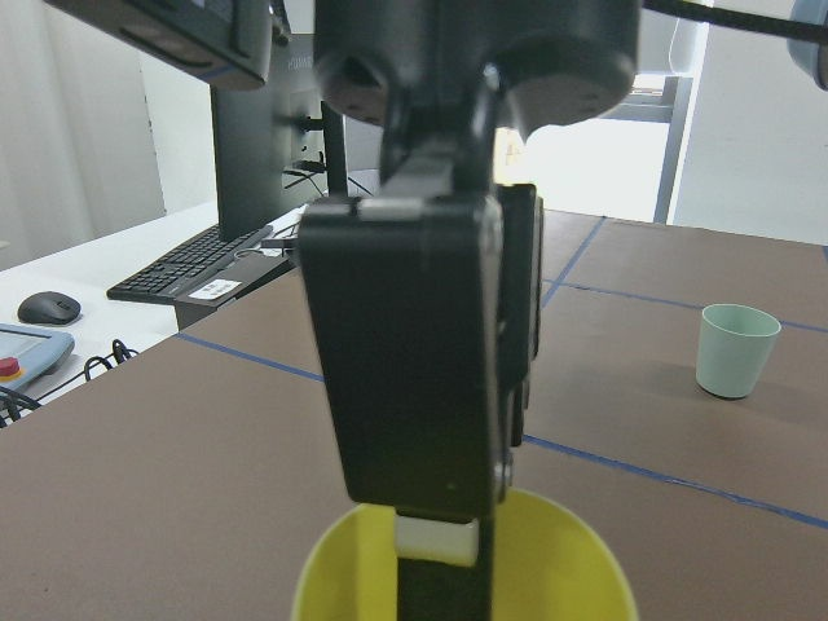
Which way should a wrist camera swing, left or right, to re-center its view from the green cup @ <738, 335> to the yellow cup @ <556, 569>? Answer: Left
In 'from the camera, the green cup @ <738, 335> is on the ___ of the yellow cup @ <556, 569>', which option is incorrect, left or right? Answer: Left
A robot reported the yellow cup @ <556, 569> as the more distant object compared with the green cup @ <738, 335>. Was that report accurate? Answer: No
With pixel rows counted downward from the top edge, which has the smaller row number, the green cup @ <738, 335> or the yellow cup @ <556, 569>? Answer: The green cup
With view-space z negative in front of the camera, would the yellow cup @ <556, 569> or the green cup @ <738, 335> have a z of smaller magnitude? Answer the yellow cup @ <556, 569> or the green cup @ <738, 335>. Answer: The yellow cup
